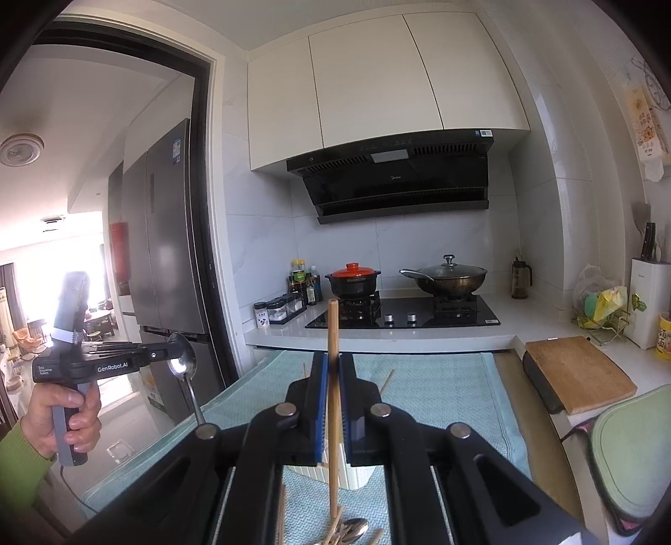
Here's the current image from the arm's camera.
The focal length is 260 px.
Q: Between the spot at (315, 295) and the spoon at pixel (185, 365), how far is it? No need to be exact. Spell it out.
A: four feet
Q: Which one is more in the foreground, the spot at (131, 272) or the spoon at pixel (185, 365)?
A: the spoon at pixel (185, 365)
Q: Quick one: depth of the spot at (299, 274)? No need to be exact. Spell it out.
A: five feet
Q: Please tell me the depth of the spot at (403, 230) as seen from the camera. No need to be exact. Spell it out.
A: four feet
Q: Please report the distance between the lens and the spot at (443, 177). No need to be exact. Spell it out.
A: three feet
Q: How far from the camera would you say the spot at (315, 295) is? No need to be exact. Spell it out.
A: five feet
